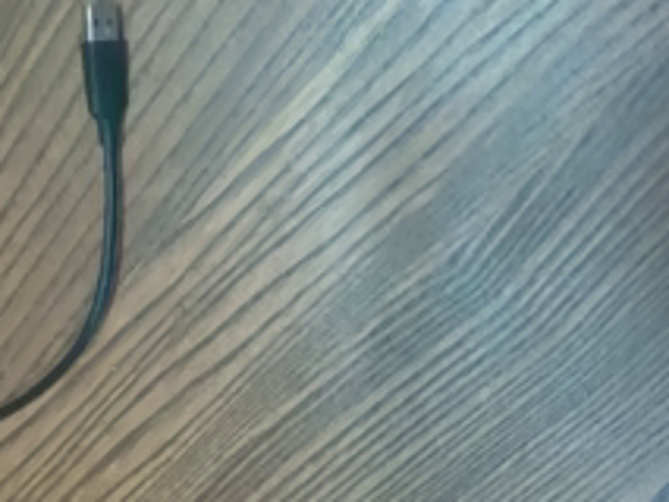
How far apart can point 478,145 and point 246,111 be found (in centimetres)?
7.8

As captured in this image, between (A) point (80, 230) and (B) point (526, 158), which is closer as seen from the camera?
(B) point (526, 158)

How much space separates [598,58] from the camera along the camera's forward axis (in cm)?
32.0

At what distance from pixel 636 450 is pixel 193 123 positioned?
178 mm

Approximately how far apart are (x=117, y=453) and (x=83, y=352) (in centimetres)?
4.0

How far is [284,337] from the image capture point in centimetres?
35.6

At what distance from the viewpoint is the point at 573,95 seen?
0.32m

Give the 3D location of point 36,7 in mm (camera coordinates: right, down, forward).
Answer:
(-109, -89, 358)

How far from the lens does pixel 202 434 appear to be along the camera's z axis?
36.9cm

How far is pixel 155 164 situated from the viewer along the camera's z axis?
0.36 metres

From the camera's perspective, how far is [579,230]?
330mm

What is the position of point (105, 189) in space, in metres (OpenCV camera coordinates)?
(-0.083, -0.022, 0.362)

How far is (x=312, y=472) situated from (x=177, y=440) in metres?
0.05

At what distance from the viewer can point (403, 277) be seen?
0.34 m

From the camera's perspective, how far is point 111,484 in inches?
14.98

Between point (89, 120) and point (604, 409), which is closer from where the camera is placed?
point (604, 409)

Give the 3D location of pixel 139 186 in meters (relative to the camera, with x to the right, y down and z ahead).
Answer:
(-0.070, -0.023, 0.359)

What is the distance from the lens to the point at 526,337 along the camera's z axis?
1.110 ft

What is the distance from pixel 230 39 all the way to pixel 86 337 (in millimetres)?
123

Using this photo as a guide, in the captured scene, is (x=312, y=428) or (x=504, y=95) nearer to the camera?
(x=504, y=95)

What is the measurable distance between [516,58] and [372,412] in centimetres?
12.6
